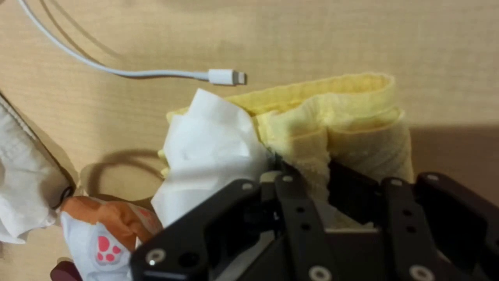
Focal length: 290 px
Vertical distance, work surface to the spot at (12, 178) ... 1.3 inches
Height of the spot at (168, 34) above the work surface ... 0.0 inches
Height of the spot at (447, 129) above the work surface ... 0.0 inches
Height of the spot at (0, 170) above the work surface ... 1.3 inches
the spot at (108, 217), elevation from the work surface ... 1.8 inches
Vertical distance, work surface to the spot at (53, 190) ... 0.7 inches
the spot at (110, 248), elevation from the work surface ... 2.2 inches
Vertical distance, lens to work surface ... 6.3 inches
